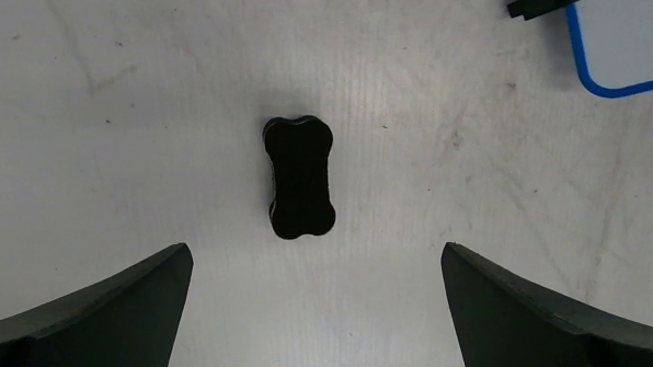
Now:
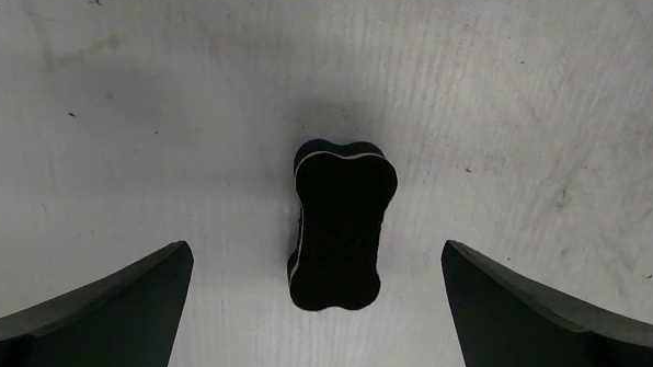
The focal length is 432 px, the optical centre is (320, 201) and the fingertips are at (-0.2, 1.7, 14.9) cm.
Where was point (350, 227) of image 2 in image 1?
[306, 171]
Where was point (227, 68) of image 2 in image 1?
[209, 77]
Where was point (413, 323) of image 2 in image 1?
[370, 249]
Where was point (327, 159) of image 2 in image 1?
[282, 126]
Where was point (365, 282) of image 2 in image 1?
[324, 212]
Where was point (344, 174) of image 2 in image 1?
[296, 136]
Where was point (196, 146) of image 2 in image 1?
[194, 133]
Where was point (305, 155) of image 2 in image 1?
[267, 126]
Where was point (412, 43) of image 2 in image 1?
[329, 44]
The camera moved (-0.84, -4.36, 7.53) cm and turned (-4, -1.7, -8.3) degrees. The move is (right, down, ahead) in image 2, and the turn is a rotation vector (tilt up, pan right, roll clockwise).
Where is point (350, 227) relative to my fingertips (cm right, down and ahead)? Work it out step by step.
In image 1: (306, 171)
Lens distortion: small
Corrected for the turn = (306, 171) rotated by (4, 1.7, 8.3) degrees = (325, 140)
Parallax in y = 140 - 227 = -87 px
Pixels from centre = 140 - 201 = -61 px
Depth = (focal length * move down - pixels from centre * move ahead) / parallax = (432 * (-4.36) - (-61) * 7.53) / (-87) = (-1883.52 - (-459.33)) / (-87) = -1424.19 / (-87) = 16.4 cm
Right of the camera = (x - centre x) * depth / focal length = (350 - 320) * 16.4 / 432 = 1.1 cm
Down from the camera = (y - centre y) * depth / focal length = (227 - 201) * 16.4 / 432 = 1.0 cm
Offset = (right, down, depth) - fingertips = (1.1, 1.0, 16.4) - (-0.2, 1.7, 14.9) = (1.3, -0.7, 1.5) cm
Would closing now pinch that exact spot? maybe
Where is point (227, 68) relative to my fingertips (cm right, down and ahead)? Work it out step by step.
In image 1: (209, 77)
Lens distortion: small
Corrected for the turn = (209, 77) rotated by (4, 1.7, 8.3) degrees = (242, 30)
Parallax in y = 30 - 68 = -38 px
Pixels from centre = 30 - 201 = -171 px
Depth = (focal length * move down - pixels from centre * move ahead) / parallax = (432 * (-4.36) - (-171) * 7.53) / (-38) = (-1883.52 - (-1287.63)) / (-38) = -595.89 / (-38) = 15.7 cm
Right of the camera = (x - centre x) * depth / focal length = (227 - 320) * 15.7 / 432 = -3.4 cm
Down from the camera = (y - centre y) * depth / focal length = (68 - 201) * 15.7 / 432 = -4.8 cm
Offset = (right, down, depth) - fingertips = (-3.4, -4.8, 15.7) - (-0.2, 1.7, 14.9) = (-3.2, -6.5, 0.8) cm
Would closing now pinch that exact spot? no
